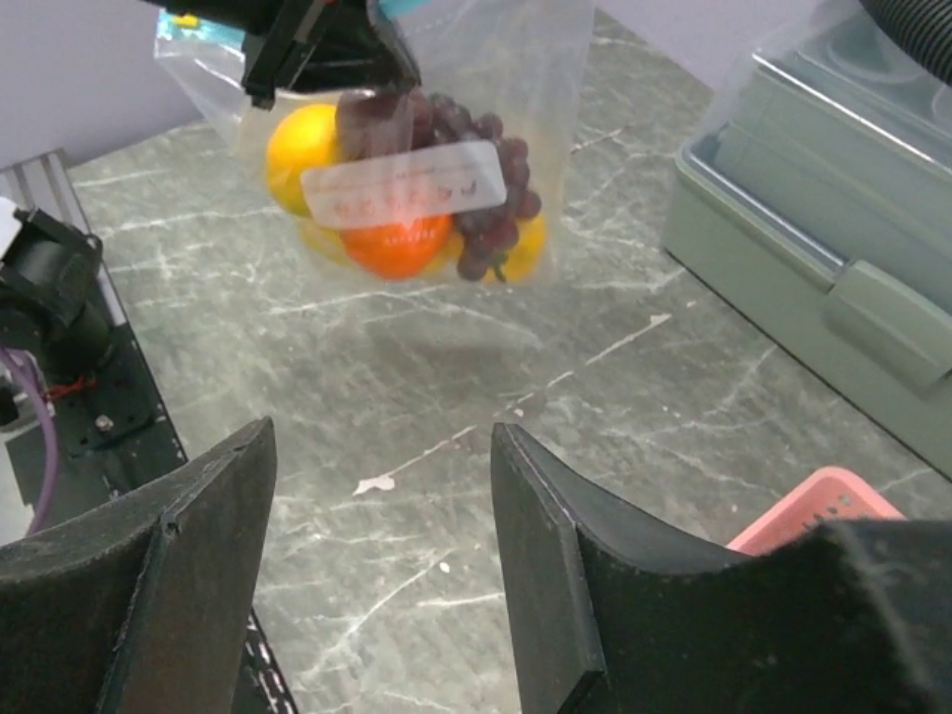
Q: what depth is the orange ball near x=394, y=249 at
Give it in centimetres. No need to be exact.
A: 40
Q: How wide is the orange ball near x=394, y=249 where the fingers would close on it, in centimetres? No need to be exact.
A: 4
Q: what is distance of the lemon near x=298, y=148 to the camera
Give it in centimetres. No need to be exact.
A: 39
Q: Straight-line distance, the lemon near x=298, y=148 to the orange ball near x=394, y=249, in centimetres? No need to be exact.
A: 8
